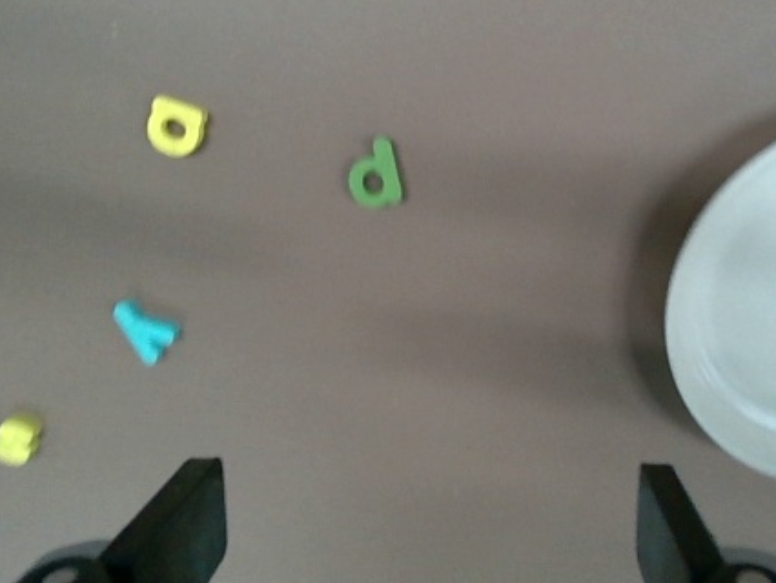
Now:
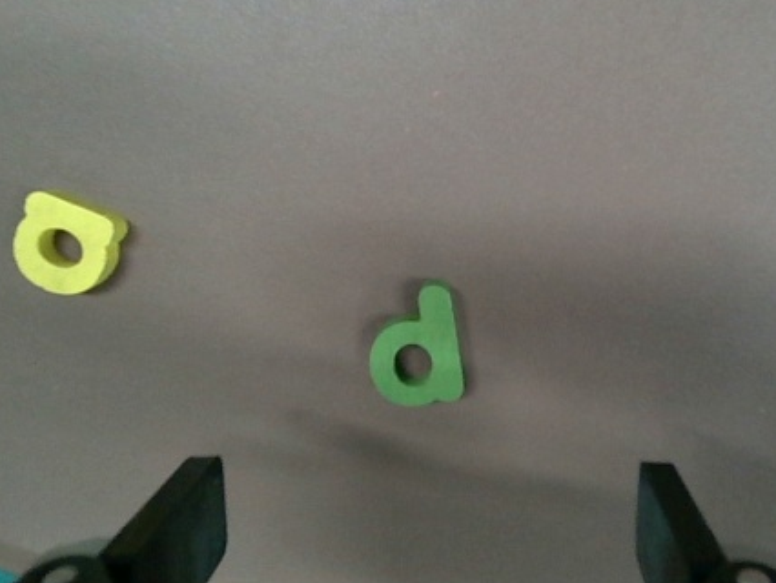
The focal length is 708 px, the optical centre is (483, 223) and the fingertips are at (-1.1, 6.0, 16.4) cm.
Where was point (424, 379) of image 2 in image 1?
[379, 191]
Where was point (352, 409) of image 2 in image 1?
[341, 210]
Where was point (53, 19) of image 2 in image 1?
out of view
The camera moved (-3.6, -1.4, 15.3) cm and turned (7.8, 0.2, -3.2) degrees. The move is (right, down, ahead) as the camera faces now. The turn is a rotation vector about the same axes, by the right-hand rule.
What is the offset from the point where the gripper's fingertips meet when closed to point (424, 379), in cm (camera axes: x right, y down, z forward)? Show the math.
Match in image 1: (379, 191)
Lens distortion: small
Corrected for the turn = (379, 191) rotated by (-7.8, -0.2, 3.2) degrees = (375, 282)
Parallax in y = 282 - 379 = -97 px
Pixels from centre = 282 - 223 = 59 px
Depth = (focal length * move down - pixels from centre * move ahead) / parallax = (708 * (-1.4) - 59 * 15.3) / (-97) = (-991.2 - 902.7) / (-97) = -1893.9 / (-97) = 19.5 cm
Right of the camera = (x - centre x) * depth / focal length = (424 - 483) * 19.5 / 708 = -1.6 cm
Down from the camera = (y - centre y) * depth / focal length = (379 - 223) * 19.5 / 708 = 4.3 cm
Offset = (right, down, depth) - fingertips = (-1.6, 4.3, 19.5) - (-1.1, 6.0, 16.4) = (-0.5, -1.7, 3.1) cm
Between the fingers? no
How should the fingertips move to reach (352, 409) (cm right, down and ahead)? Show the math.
Match in image 1: (341, 210)
Lens distortion: small
Corrected for the turn = (341, 210) rotated by (-7.8, -0.2, 3.2) degrees = (336, 299)
Parallax in y = 299 - 409 = -110 px
Pixels from centre = 299 - 223 = 76 px
Depth = (focal length * move down - pixels from centre * move ahead) / parallax = (708 * (-1.4) - 76 * 15.3) / (-110) = (-991.2 - 1162.8) / (-110) = -2154 / (-110) = 19.6 cm
Right of the camera = (x - centre x) * depth / focal length = (352 - 483) * 19.6 / 708 = -3.6 cm
Down from the camera = (y - centre y) * depth / focal length = (409 - 223) * 19.6 / 708 = 5.1 cm
Offset = (right, down, depth) - fingertips = (-3.6, 5.1, 19.6) - (-1.1, 6.0, 16.4) = (-2.5, -0.9, 3.2) cm
Between the fingers? no
